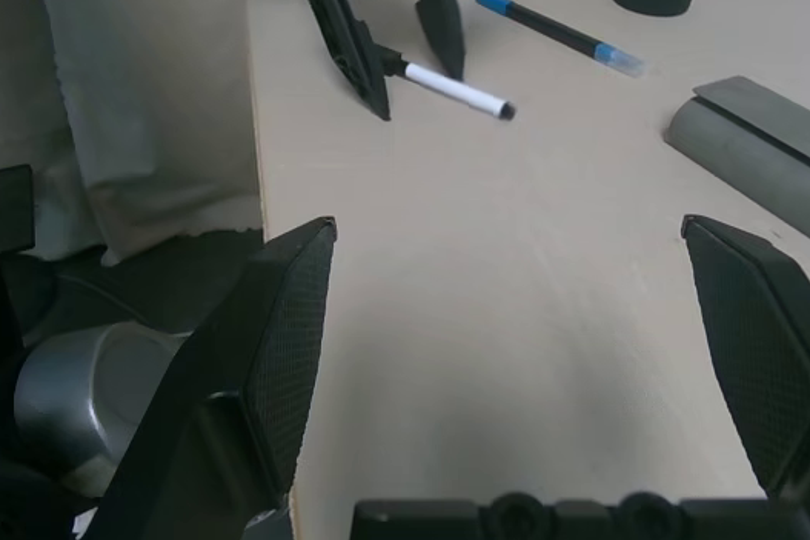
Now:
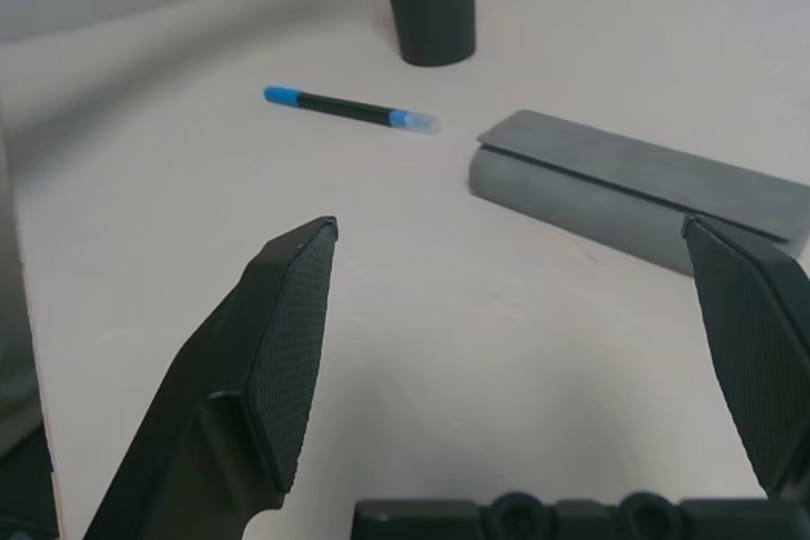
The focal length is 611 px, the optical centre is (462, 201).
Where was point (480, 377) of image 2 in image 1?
[650, 305]
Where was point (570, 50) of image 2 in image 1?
[789, 34]
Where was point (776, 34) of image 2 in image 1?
out of view
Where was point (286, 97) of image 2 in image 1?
[496, 4]
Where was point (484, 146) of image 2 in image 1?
[698, 99]
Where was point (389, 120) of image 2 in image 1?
[594, 52]
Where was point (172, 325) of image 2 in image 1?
[375, 174]
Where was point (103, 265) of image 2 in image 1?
[320, 106]
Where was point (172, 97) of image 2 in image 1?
out of view
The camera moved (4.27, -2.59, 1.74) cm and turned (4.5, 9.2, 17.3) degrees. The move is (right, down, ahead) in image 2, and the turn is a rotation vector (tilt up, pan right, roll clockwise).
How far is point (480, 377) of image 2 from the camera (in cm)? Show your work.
Same point in image 1: (650, 305)
Lens distortion: small
With the camera's turn undone = (650, 305) rotated by (-4.5, -9.2, -17.3) degrees = (578, 304)
Parallax in x = 578 − 480 = 98 px
Pixels from centre = 578 − 462 = 116 px
Depth = (focal length × move right − pixels from centre × move ahead) / parallax = (611 × 4.27 − 116 × 1.74) / 98 = (2608.97 − 201.84) / 98 = 2407.13 / 98 = 24.6 cm
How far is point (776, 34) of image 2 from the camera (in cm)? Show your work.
Same point in image 1: out of view, so can't triangulate
Depth ≈ 47.5 cm
